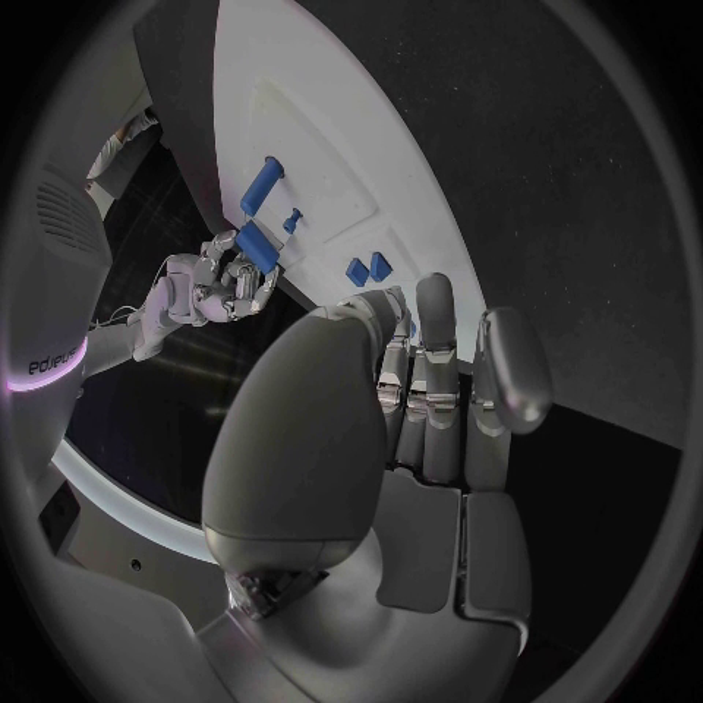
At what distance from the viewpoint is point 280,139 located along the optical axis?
0.112 metres

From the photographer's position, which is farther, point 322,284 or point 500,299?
point 322,284

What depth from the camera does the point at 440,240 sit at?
13.5cm

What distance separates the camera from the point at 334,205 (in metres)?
0.154

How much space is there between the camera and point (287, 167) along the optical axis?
0.443 feet

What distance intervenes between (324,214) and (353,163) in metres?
0.061

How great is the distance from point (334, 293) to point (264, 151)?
0.771ft

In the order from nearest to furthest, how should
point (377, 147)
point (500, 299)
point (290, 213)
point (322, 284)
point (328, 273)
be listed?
point (377, 147) < point (500, 299) < point (290, 213) < point (328, 273) < point (322, 284)

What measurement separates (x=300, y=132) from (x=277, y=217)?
0.124 m

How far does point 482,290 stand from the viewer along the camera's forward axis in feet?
0.516

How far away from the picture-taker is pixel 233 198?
222mm

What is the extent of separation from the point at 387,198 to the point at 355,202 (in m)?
0.026

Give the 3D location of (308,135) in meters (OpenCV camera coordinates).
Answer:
(-0.032, -0.118, 0.103)

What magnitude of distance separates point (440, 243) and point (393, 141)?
2.80 inches

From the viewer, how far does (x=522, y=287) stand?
0.123m

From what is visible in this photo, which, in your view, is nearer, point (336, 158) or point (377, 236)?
point (336, 158)

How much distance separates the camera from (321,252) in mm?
247

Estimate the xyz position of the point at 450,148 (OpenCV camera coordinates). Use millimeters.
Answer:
(53, -91, 82)

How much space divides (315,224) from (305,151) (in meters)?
0.078

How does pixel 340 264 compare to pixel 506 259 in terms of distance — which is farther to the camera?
pixel 340 264

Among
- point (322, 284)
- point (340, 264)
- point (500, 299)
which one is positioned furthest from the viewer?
point (322, 284)

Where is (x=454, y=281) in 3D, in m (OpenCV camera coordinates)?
(0.089, -0.051, 0.163)

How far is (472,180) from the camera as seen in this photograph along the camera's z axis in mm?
90
